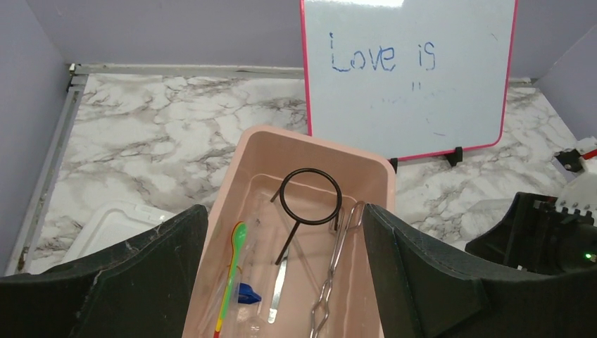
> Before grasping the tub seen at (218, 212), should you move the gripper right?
No.
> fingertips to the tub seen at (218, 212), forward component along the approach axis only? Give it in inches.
Close to 4.1 inches.
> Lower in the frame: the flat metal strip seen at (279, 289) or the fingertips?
The flat metal strip seen at (279, 289) is lower in the frame.
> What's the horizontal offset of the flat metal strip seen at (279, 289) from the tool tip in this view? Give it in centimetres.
2.4 centimetres to the left, more or less.
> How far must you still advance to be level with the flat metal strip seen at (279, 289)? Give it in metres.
The flat metal strip seen at (279, 289): 0.075 metres.
